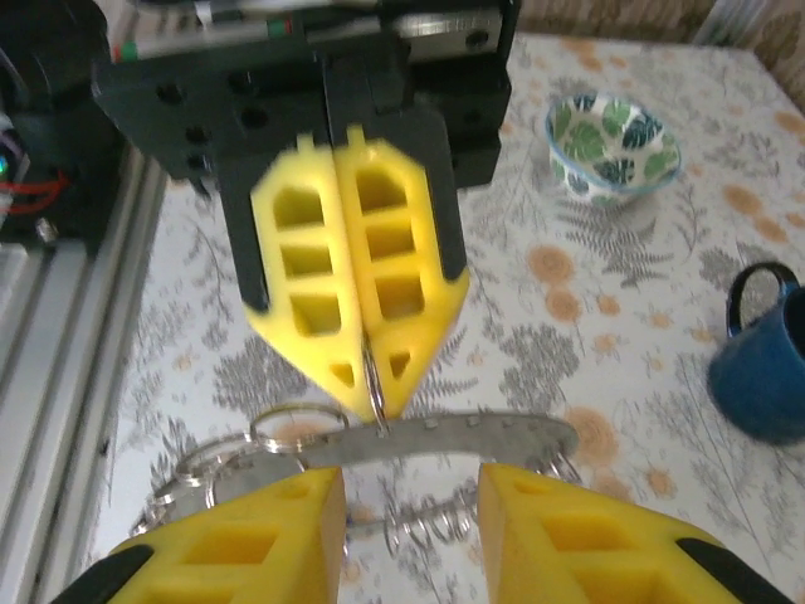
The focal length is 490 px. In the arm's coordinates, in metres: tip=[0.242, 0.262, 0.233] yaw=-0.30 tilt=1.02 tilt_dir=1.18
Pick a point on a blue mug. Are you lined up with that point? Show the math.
Blue mug: pixel (756, 374)
Going straight down, the gripper lands at: (354, 575)
Gap right in the image ≈ 0.257 m
Gap up in the image ≈ 0.110 m
Image right, in the arm's axes = (cos(yaw), sin(yaw)) = (cos(-0.30), sin(-0.30)) = (0.955, -0.296)
Image up, in the arm's axes = (-sin(yaw), cos(yaw)) = (0.296, 0.955)
Move = gap right · image right + gap up · image up = 0.257 · (0.955, -0.296) + 0.110 · (0.296, 0.955) = (0.278, 0.029) m
New position = tip + move = (0.242, 0.262) + (0.278, 0.029) = (0.520, 0.291) m
Distance to move = √(0.278² + 0.029²) = 0.280 m
Lined up (within 0.02 m)? 0.280 ≥ 0.02, so no
